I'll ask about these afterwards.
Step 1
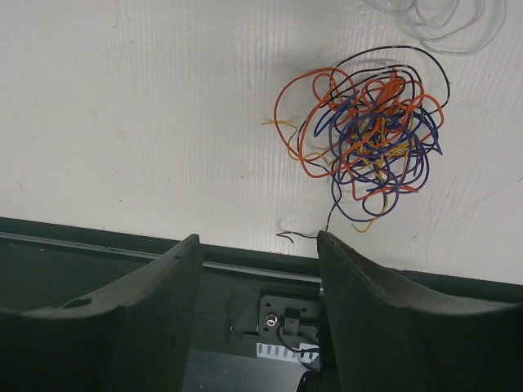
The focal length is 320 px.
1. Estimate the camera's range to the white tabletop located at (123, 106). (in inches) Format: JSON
{"answer_in": 11.3}
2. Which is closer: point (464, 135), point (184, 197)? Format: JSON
{"answer": "point (464, 135)"}
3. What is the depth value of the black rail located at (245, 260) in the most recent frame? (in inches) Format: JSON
{"answer_in": 13.8}
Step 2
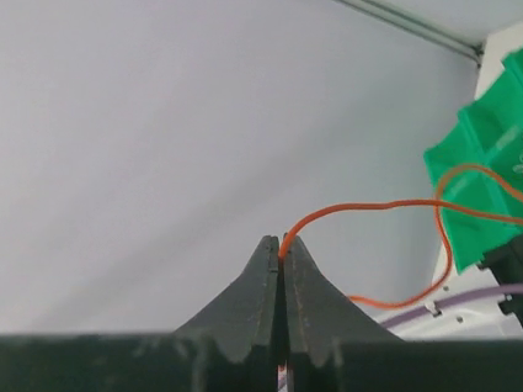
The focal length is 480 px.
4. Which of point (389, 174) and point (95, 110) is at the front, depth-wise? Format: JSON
{"answer": "point (95, 110)"}
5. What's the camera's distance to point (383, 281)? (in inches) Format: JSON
{"answer_in": 38.9}
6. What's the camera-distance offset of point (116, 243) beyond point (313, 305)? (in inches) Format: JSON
{"answer_in": 29.7}
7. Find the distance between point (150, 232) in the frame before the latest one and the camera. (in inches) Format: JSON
{"answer_in": 13.8}
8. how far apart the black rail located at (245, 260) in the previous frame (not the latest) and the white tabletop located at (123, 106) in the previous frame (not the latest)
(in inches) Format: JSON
{"answer_in": 7.7}
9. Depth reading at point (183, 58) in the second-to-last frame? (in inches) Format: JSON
{"answer_in": 10.3}
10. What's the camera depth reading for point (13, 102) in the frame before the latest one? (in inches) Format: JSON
{"answer_in": 11.8}
